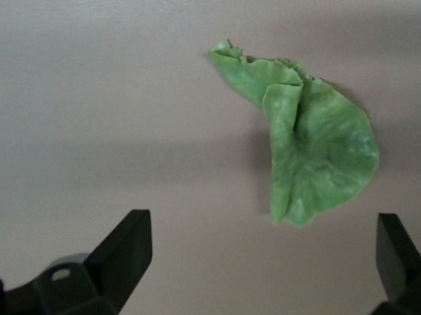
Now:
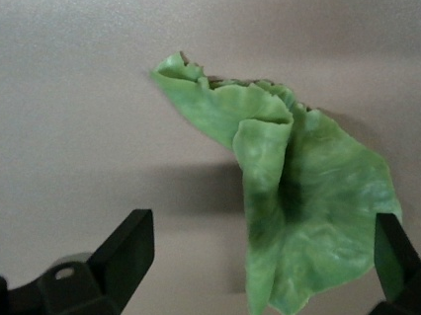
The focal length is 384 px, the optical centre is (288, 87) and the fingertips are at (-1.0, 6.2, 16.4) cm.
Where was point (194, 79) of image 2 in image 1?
[236, 57]
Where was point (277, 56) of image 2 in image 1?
[292, 42]
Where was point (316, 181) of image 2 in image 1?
[318, 127]
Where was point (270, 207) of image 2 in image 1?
[287, 143]
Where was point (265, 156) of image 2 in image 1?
[284, 107]
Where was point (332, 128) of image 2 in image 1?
[329, 90]
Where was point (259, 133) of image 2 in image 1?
[280, 92]
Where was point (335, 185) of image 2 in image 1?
[332, 132]
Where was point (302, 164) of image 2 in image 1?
[309, 114]
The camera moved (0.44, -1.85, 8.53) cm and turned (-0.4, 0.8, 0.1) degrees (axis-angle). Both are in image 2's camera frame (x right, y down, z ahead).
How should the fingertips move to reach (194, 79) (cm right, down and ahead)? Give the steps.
Match in image 1: (236, 57)
Lens distortion: small
With the camera's turn undone = (236, 57) rotated by (0.4, -0.8, -0.1) degrees = (230, 54)
Parallax in x = 230 - 194 = 36 px
Pixels from centre = 230 - 288 = -58 px
Depth = (focal length * move right - pixels from centre * move ahead) / parallax = (384 * 0.44 - (-58) * 8.53) / 36 = (168.96 - (-494.74)) / 36 = 663.7 / 36 = 18.4 cm
Right of the camera = (x - centre x) * depth / focal length = (194 - 288) * 18.4 / 384 = -4.5 cm
Down from the camera = (y - centre y) * depth / focal length = (79 - 87) * 18.4 / 384 = -0.4 cm
From the fingertips = (right, down, depth) - fingertips = (-4.5, -0.4, 18.4) - (-1.0, 6.2, 16.4) = (-3.5, -6.6, 2.0) cm
Between the fingers? no
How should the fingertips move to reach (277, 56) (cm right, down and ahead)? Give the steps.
Match in image 1: (292, 42)
Lens distortion: small
With the camera's turn undone = (292, 42) rotated by (0.4, -0.8, -0.1) degrees = (287, 39)
Parallax in y = 39 - 56 = -17 px
Pixels from centre = 39 - 87 = -48 px
Depth = (focal length * move down - pixels from centre * move ahead) / parallax = (384 * (-1.85) - (-48) * 8.53) / (-17) = (-710.4 - (-409.44)) / (-17) = -300.96 / (-17) = 17.7 cm
Right of the camera = (x - centre x) * depth / focal length = (277 - 288) * 17.7 / 384 = -0.5 cm
Down from the camera = (y - centre y) * depth / focal length = (56 - 87) * 17.7 / 384 = -1.4 cm
From the fingertips = (right, down, depth) - fingertips = (-0.5, -1.4, 17.7) - (-1.0, 6.2, 16.4) = (0.5, -7.6, 1.3) cm
Between the fingers? no
